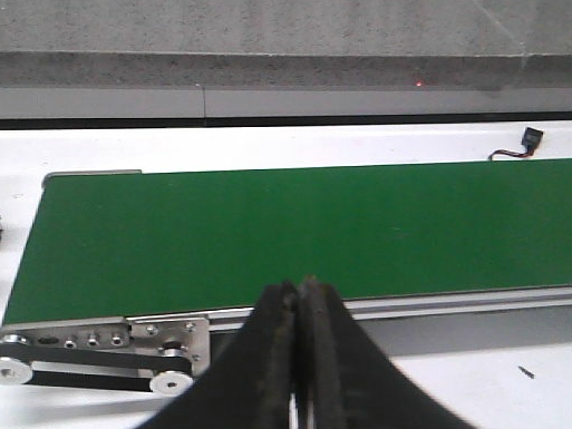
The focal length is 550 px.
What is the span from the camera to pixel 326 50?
602 mm

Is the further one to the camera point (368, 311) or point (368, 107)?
point (368, 107)

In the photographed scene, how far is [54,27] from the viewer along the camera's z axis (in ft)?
1.973

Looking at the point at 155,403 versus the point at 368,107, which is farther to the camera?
the point at 368,107

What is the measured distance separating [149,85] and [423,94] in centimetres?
32.1

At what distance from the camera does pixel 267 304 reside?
0.360 ft

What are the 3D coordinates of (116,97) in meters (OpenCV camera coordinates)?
(-0.190, -0.131, 0.614)

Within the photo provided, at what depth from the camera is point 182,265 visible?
39.1cm

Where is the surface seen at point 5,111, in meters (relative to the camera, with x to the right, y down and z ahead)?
(-0.311, -0.114, 0.613)

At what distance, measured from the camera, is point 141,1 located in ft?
2.197

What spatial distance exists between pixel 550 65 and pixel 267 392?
67.7cm

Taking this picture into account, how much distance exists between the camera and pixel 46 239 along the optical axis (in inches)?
15.90

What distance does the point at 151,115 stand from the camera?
2.092 feet

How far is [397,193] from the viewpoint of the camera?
463 millimetres

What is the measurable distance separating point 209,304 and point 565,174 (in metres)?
0.345

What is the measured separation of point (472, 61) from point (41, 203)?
18.81 inches

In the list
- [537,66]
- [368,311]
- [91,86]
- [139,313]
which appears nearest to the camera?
[139,313]

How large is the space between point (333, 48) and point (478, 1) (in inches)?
10.92

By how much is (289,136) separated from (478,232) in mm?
277

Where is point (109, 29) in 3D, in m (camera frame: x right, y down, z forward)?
(-0.195, -0.205, 0.605)

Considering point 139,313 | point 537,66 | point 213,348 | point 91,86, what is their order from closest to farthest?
1. point 139,313
2. point 213,348
3. point 91,86
4. point 537,66

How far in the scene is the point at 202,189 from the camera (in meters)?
0.453
